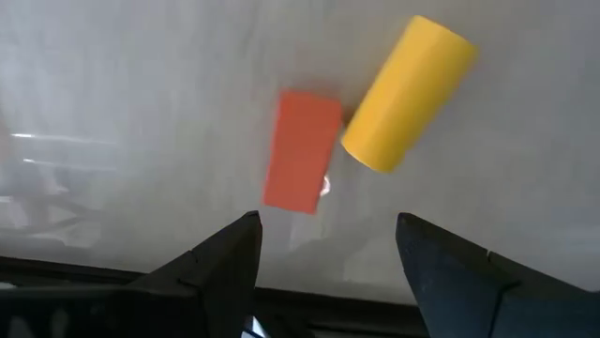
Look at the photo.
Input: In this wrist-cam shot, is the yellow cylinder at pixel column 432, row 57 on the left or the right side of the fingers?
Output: right
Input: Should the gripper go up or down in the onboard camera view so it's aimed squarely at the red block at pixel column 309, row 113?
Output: up
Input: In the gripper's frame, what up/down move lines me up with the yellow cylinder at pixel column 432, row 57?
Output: up 0.057 m
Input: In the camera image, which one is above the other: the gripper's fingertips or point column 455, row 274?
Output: the gripper's fingertips
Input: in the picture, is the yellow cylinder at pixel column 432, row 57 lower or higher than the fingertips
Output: higher
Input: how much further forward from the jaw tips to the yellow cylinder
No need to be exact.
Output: 1 inch
